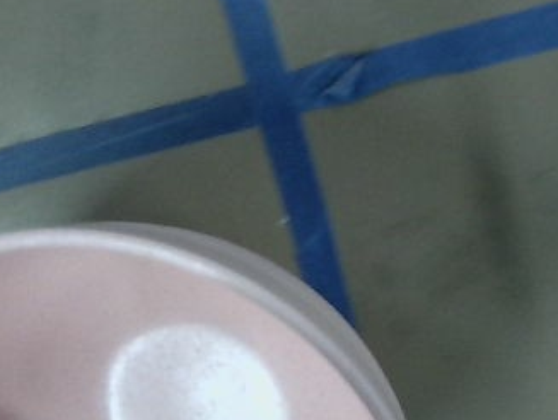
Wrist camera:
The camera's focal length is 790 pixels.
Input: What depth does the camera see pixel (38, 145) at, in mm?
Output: 195 mm
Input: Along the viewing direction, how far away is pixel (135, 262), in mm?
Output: 187 mm
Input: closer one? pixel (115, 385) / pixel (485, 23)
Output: pixel (485, 23)
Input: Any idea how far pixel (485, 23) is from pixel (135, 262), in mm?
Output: 96 mm
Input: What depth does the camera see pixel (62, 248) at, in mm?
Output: 185 mm
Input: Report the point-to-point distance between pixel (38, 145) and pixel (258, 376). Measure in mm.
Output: 77 mm
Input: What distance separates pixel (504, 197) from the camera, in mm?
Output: 182 mm
